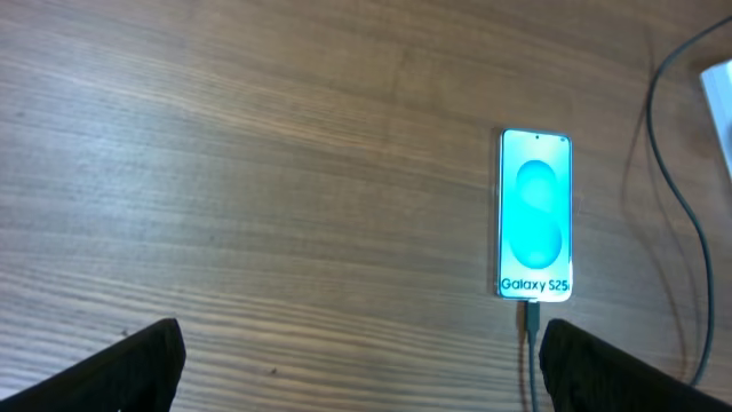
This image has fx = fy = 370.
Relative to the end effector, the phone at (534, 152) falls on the right.
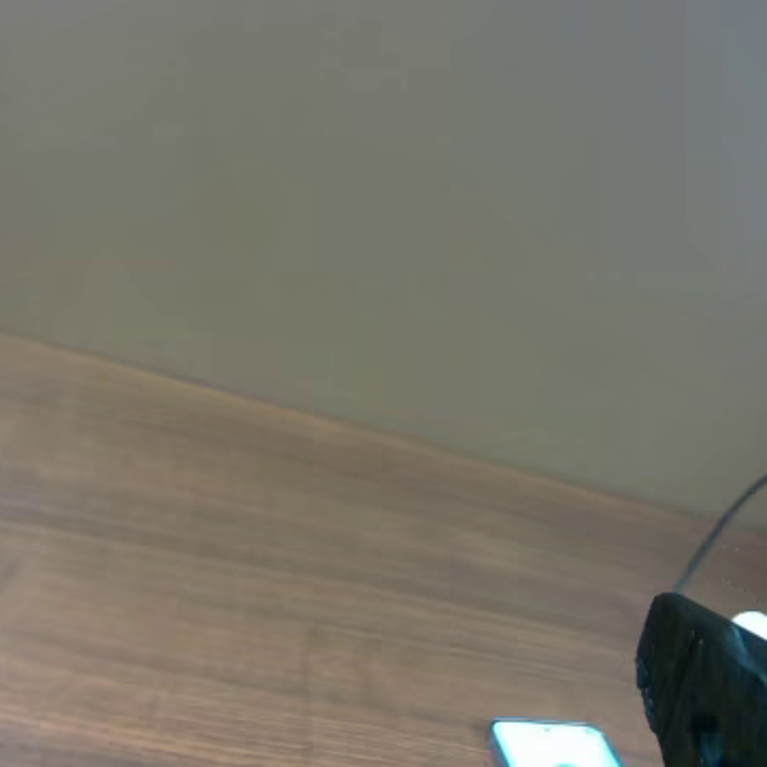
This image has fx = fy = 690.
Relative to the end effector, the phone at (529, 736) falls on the right.
